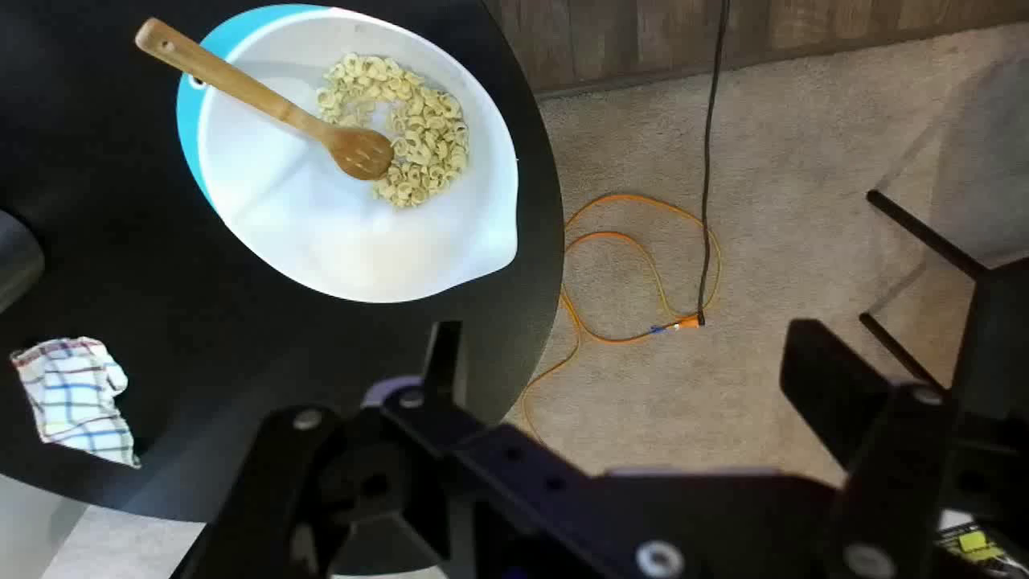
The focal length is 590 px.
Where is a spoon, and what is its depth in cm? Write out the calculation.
Pixel: (266, 100)
Edge pixels: (136, 36), (388, 166)
Apparent size = √((388 - 136)² + (166 - 36)²) = 284 px
Physical size ≈ 27.8 cm
Depth = focal length × physical size / apparent size = 590 × 27.8 / 284 = 57.8 cm
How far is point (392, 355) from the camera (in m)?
0.87
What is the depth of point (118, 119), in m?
0.68
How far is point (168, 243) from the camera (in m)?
0.76
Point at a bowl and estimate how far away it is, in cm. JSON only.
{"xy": [362, 250], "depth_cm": 66.1}
